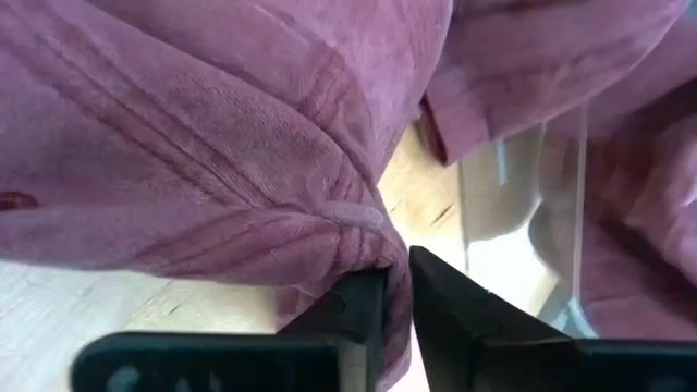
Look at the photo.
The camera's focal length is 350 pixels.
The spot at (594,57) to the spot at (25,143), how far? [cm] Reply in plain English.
Roughly 21.3cm in a straight line.
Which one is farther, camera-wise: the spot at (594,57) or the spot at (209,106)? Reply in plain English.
It's the spot at (594,57).
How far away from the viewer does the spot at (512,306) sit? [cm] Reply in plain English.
I'd say 6.6cm.
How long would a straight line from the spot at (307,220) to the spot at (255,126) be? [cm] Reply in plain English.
~2.8cm
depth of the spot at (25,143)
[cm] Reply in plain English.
I'd estimate 8.7cm.
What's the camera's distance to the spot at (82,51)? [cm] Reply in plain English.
8.5cm from the camera.
